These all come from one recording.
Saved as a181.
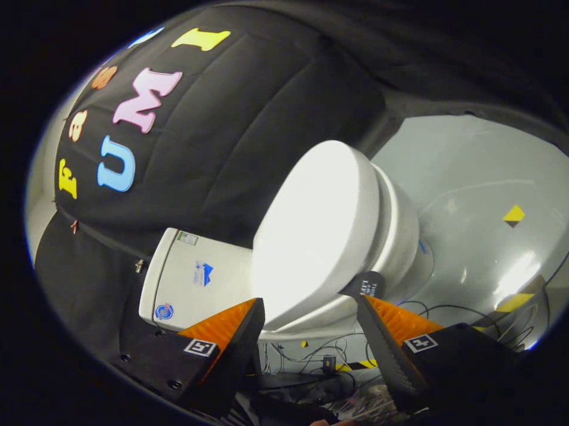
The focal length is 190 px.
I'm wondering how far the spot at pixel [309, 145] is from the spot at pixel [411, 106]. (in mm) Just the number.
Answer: 566
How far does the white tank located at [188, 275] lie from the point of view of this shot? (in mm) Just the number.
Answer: 456
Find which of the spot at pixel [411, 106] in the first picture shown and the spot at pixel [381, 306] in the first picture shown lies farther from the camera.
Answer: spot at pixel [411, 106] in the first picture shown
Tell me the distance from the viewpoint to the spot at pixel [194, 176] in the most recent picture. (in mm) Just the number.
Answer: 811
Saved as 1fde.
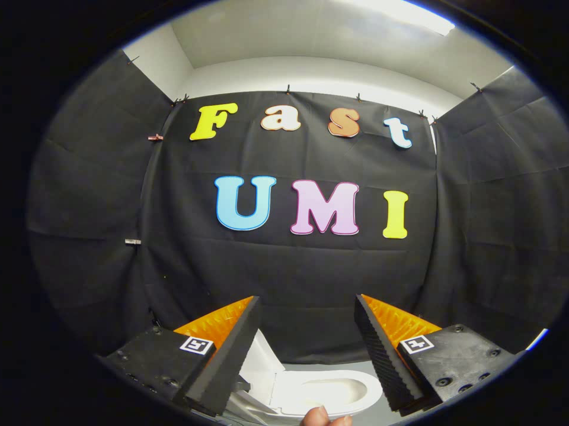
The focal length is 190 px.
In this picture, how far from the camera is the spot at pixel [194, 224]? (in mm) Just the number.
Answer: 929
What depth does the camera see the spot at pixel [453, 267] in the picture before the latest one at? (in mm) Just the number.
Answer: 343
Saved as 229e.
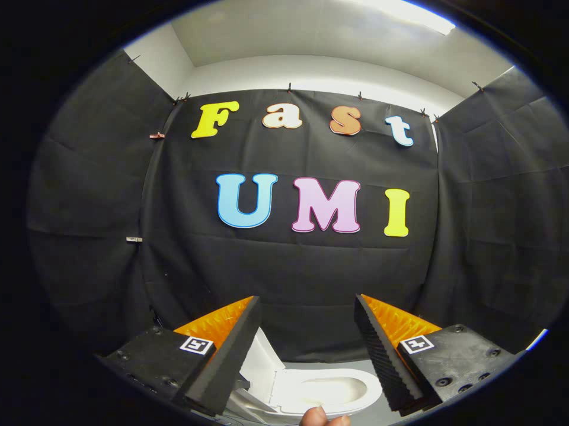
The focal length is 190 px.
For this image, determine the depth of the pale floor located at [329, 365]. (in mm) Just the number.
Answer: 879
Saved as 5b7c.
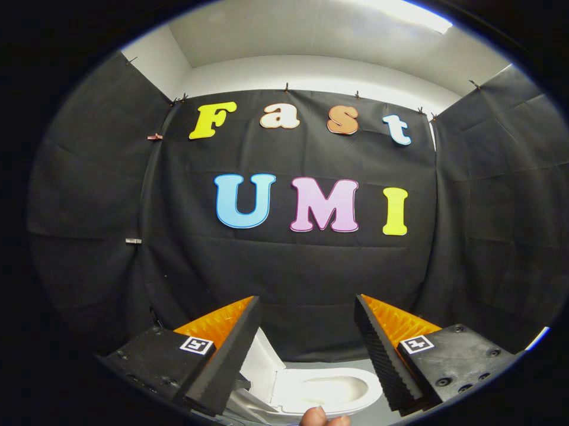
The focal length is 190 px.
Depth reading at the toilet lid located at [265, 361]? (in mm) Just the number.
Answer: 491
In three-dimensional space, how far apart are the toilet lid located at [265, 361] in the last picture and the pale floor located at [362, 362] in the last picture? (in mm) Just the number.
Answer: 874
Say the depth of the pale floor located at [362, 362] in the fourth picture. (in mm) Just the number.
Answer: 840
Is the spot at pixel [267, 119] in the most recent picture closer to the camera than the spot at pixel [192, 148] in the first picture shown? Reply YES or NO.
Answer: NO
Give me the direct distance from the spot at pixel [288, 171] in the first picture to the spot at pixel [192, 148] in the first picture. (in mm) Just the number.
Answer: 461
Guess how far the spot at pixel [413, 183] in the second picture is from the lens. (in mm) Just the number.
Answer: 970
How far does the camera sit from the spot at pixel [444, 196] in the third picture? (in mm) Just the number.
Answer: 911
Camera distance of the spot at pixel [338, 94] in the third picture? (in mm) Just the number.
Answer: 1018
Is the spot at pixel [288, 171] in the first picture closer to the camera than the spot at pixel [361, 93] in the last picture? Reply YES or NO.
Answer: YES
